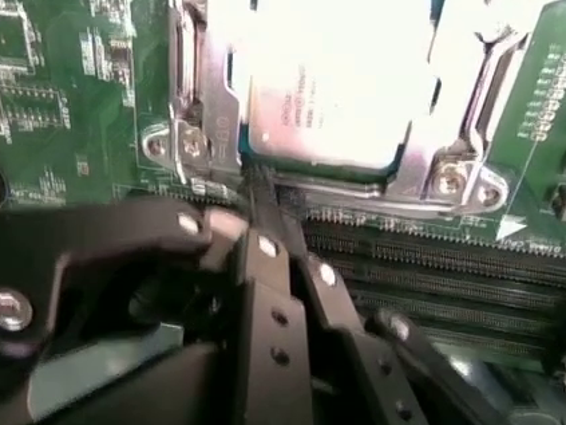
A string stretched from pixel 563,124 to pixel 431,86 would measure 36 mm.
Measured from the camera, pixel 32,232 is 82 mm away.
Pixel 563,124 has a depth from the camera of 139 mm.
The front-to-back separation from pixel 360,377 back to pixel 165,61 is 55 mm.
